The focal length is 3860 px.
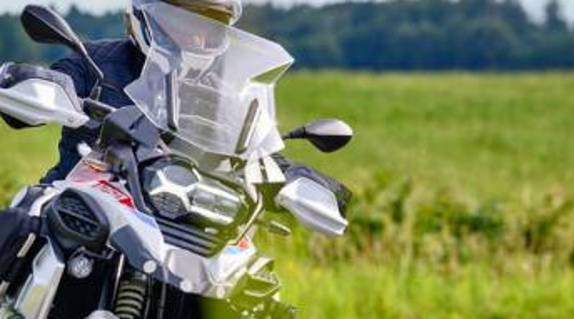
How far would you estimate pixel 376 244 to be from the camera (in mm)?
45111

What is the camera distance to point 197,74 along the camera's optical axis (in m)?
12.6

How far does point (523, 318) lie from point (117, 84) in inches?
1141

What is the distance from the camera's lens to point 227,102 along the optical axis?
1252cm

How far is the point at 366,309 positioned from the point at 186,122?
26.0 metres

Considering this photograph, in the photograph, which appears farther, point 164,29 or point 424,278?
point 424,278

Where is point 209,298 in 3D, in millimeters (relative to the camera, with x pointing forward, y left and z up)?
(11980, 240, -429)

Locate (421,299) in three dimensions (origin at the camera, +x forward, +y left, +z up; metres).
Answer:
(40.31, -1.40, -1.46)

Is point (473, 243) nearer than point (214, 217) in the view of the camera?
No

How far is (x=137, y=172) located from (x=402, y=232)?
3404cm

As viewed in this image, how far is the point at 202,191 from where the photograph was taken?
12.0 m

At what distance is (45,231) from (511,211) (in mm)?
37891

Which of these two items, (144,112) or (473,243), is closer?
(144,112)

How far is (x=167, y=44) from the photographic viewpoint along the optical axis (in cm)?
1274

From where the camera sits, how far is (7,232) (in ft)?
40.6

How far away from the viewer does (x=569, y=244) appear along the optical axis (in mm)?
49464

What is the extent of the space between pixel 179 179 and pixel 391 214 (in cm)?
3540

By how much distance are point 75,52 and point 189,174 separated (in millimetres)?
1008

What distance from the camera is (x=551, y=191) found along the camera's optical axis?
51.5 meters

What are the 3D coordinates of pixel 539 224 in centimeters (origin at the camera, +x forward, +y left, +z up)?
(4962, -324, -83)

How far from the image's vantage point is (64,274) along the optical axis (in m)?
12.1
